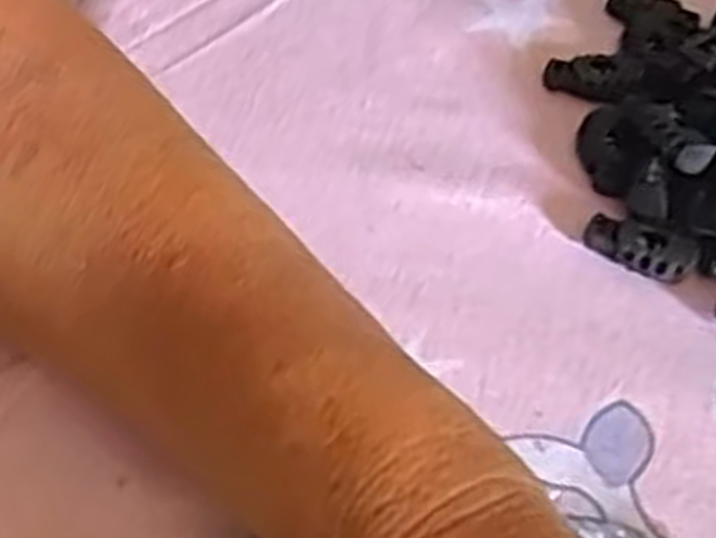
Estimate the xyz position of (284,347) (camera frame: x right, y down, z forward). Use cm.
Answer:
(-1.6, 1.6, 23.1)

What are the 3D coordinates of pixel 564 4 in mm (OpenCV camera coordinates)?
(67, -91, 407)

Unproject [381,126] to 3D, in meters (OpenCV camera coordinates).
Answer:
(0.006, -0.046, 0.367)

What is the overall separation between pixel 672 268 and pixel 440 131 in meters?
0.077

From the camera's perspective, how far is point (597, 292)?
34.3 centimetres

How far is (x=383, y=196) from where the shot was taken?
0.355 meters

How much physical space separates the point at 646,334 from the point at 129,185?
0.156 m

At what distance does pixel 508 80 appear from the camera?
15.20 inches

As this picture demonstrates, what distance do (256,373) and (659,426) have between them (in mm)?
137

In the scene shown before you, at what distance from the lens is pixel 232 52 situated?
379 mm

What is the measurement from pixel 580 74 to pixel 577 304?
3.36 inches

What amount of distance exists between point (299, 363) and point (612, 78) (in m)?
0.195

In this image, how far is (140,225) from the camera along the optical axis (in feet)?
0.834

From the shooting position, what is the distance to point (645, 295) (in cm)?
34.7

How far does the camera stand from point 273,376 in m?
0.228

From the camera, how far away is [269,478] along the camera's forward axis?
22.4 centimetres

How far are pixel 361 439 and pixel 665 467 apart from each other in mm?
127

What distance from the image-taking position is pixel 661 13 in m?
0.407
